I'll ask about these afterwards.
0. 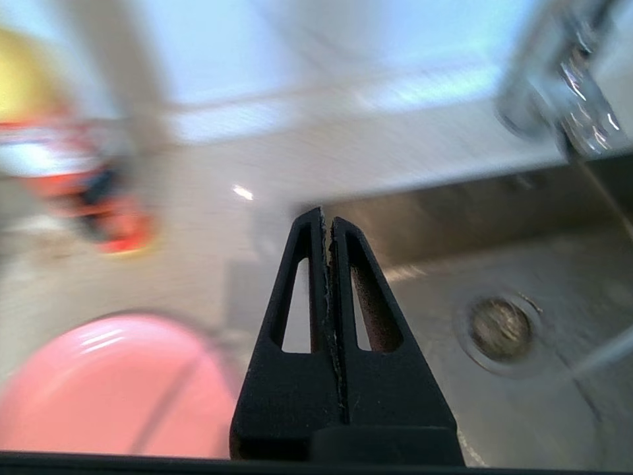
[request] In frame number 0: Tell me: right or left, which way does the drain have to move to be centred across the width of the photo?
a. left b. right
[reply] a. left
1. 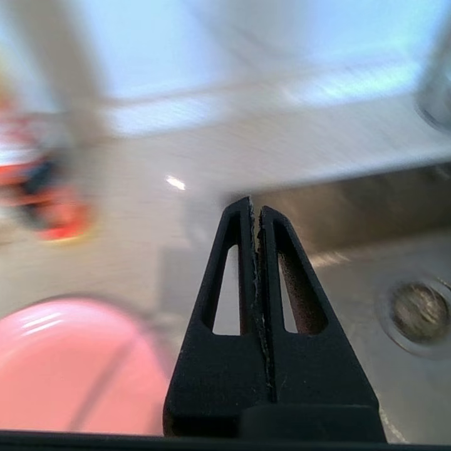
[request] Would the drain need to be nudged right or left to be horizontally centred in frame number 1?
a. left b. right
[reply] a. left
